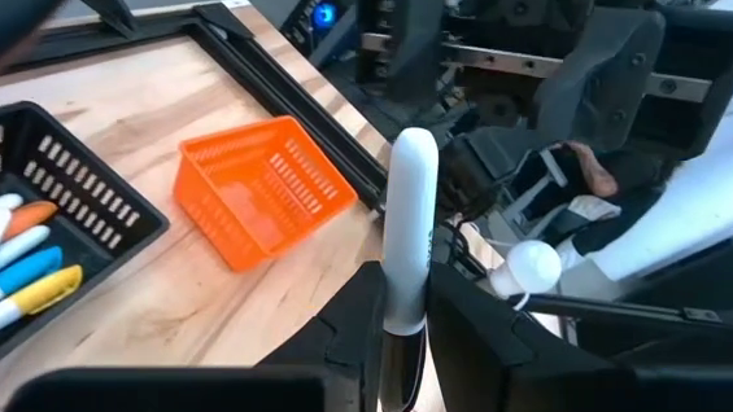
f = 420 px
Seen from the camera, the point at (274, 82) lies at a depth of 0.545 metres.
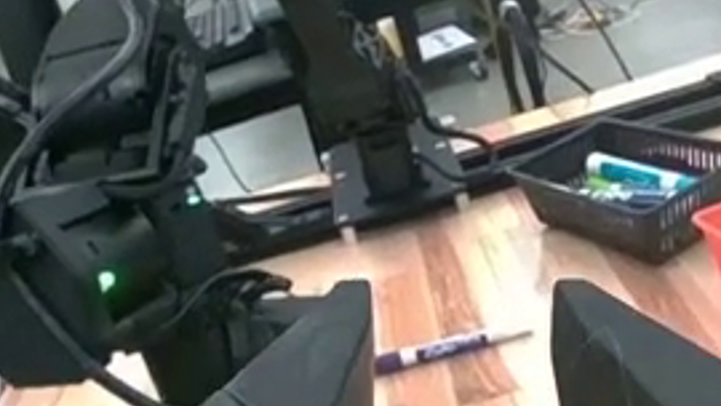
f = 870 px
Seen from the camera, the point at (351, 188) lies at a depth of 0.829 metres.
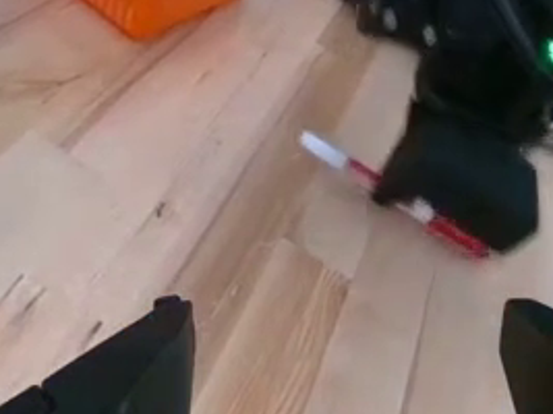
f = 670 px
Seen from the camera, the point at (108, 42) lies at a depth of 0.389 metres.
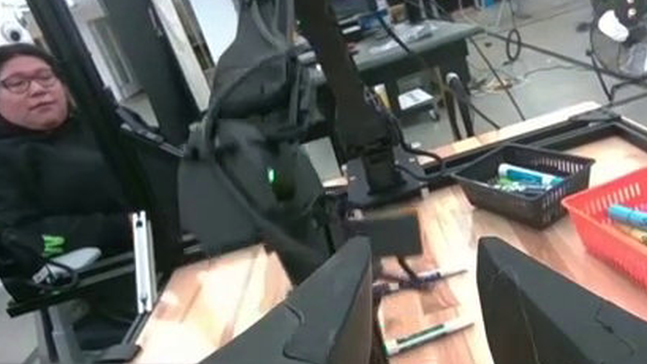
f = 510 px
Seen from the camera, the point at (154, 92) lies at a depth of 4.039 metres.
